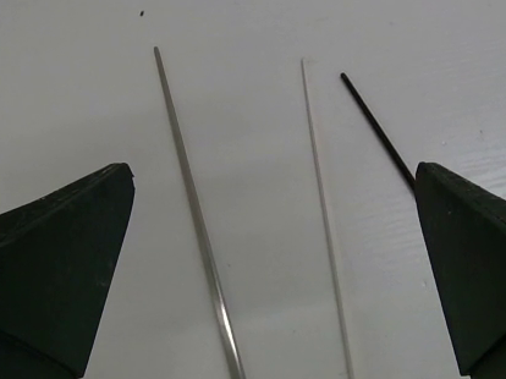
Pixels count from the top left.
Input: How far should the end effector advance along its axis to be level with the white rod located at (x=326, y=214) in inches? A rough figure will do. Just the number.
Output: 2
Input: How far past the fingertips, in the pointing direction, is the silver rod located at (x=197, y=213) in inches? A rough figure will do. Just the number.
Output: 2
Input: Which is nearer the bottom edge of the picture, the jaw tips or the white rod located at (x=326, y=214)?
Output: the white rod located at (x=326, y=214)
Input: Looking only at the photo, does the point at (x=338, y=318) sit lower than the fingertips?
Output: yes
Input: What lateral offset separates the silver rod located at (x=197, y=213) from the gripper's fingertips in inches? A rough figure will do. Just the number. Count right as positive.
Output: -2
